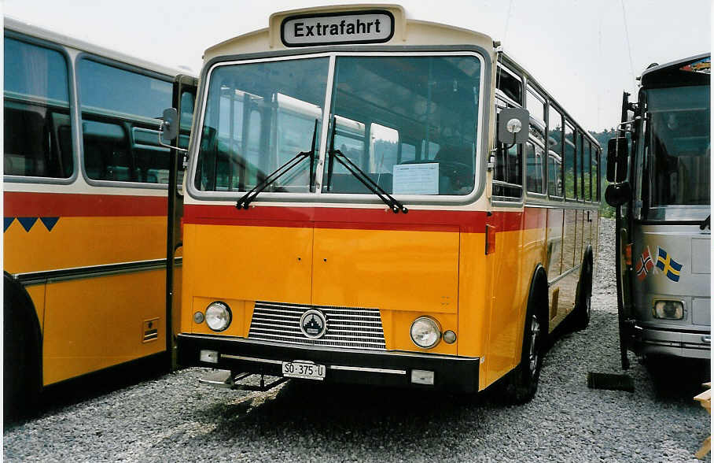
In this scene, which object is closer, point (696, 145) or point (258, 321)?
point (258, 321)

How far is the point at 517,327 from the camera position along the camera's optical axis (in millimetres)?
5734

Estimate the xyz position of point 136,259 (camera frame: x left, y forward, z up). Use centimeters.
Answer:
(198, 636, -25)

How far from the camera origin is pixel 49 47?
5508 millimetres

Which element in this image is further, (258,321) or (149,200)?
(149,200)

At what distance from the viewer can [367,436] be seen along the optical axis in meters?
5.24

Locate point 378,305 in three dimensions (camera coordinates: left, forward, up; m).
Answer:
(-0.14, 4.67, -0.48)

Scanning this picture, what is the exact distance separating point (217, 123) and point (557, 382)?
170 inches

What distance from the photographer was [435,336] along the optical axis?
4.61 m

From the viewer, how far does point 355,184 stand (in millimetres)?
4789

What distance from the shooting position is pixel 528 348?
239 inches

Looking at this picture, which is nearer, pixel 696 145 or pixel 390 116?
pixel 390 116

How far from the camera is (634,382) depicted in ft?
23.7

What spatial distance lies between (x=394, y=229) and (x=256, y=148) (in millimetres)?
1212

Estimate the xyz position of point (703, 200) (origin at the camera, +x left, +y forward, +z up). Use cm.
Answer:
(-291, 595, 26)

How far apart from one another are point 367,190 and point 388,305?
78cm

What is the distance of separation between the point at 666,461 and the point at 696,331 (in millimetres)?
1397

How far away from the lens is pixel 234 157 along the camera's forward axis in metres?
5.15

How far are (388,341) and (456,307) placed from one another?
49cm

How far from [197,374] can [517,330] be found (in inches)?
123

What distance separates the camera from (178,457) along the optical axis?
4746 millimetres
